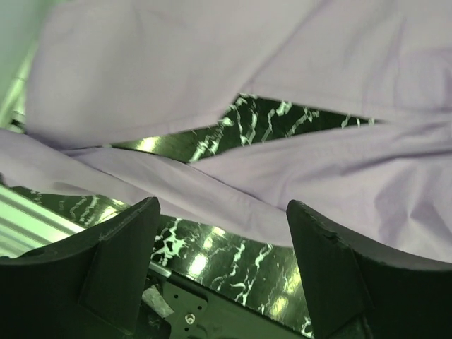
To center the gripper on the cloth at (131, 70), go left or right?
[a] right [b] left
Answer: [b]
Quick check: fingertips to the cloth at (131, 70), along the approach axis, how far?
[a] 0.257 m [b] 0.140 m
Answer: [a]
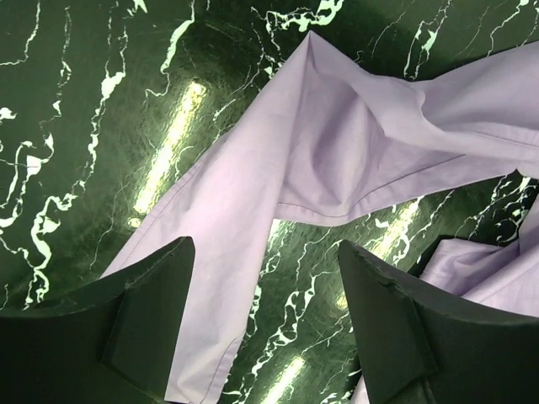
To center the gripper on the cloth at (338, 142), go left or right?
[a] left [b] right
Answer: [b]
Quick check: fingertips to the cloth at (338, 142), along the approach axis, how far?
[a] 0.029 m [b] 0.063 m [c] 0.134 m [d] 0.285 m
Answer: [c]
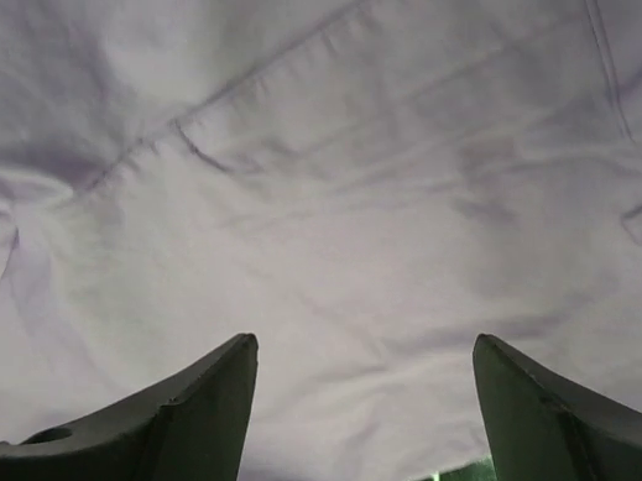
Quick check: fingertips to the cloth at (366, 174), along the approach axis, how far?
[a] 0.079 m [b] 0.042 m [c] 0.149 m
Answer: [a]
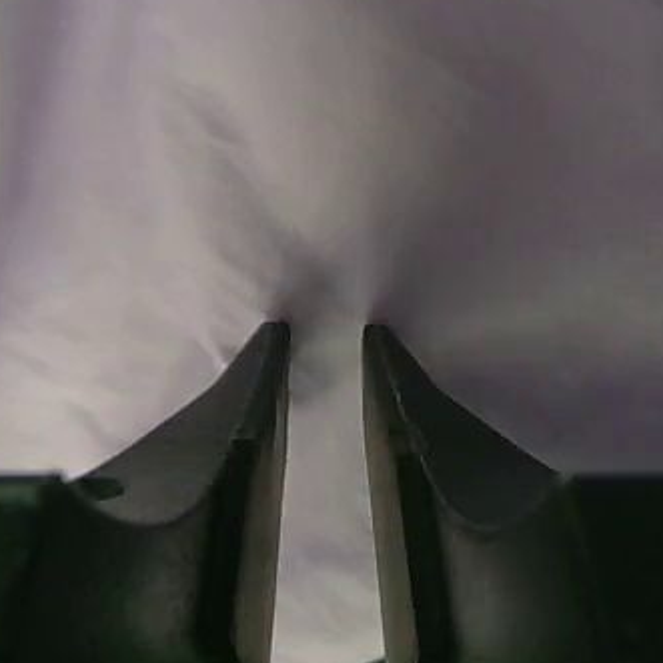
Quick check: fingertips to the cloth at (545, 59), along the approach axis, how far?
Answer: 0.012 m.
